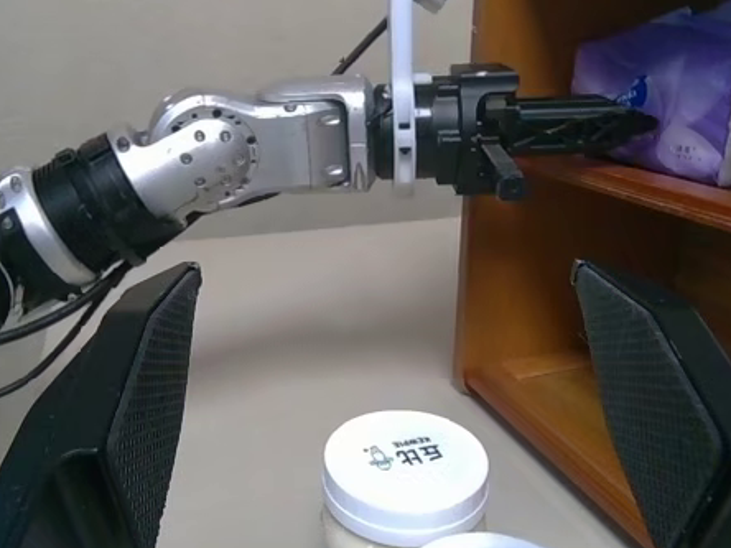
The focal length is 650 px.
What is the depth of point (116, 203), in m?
0.307
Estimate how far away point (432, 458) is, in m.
0.237
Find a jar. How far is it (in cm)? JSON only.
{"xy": [404, 473], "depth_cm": 22.9}
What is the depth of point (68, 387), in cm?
7.5
